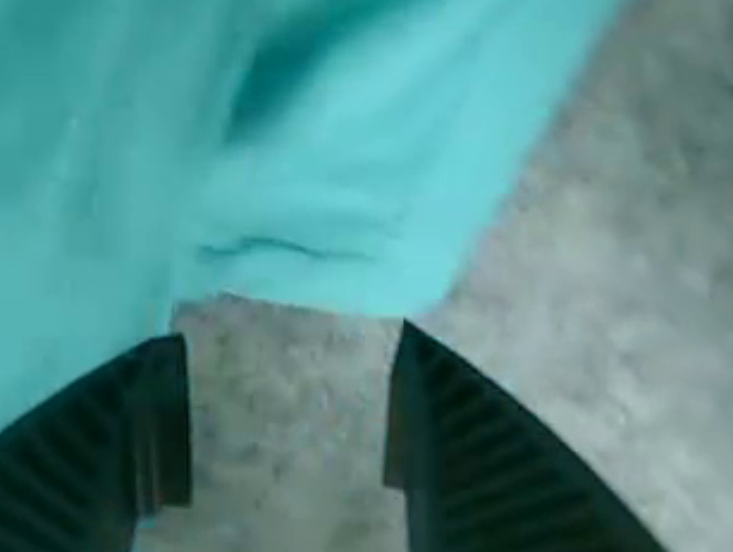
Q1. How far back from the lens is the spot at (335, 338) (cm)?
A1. 18.9

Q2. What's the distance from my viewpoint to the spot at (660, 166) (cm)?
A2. 17.8

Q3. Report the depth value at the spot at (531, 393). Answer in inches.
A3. 7.8

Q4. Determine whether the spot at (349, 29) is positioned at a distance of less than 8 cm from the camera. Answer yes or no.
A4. No.

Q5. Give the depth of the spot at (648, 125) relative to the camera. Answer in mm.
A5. 175

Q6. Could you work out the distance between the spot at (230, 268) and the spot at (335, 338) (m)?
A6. 0.023

